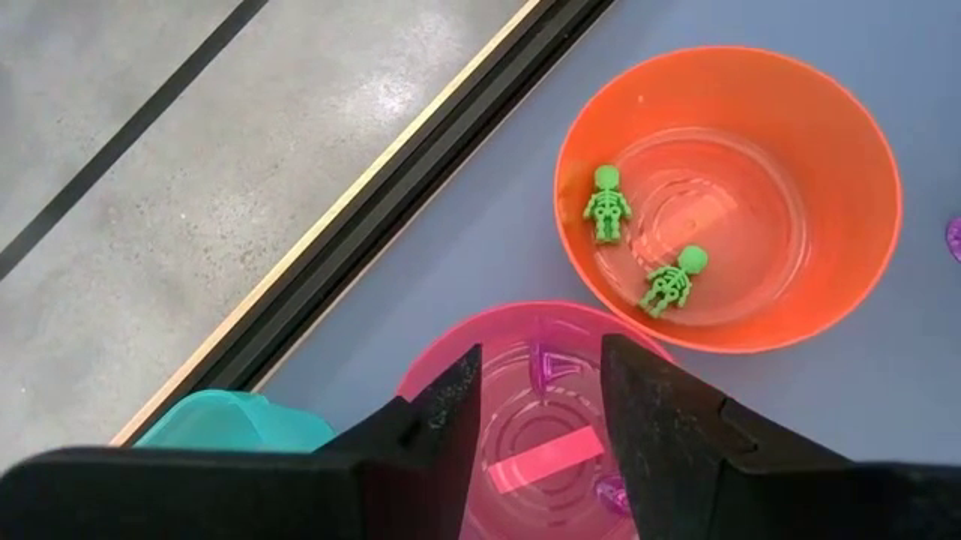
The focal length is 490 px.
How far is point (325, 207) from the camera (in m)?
1.19
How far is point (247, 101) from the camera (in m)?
1.31
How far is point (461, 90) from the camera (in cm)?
23.6
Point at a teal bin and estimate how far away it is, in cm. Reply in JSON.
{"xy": [218, 420], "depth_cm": 17.3}
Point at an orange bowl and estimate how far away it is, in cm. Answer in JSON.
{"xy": [742, 143], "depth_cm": 21.6}
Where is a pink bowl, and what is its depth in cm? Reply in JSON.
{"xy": [551, 500], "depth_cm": 20.0}
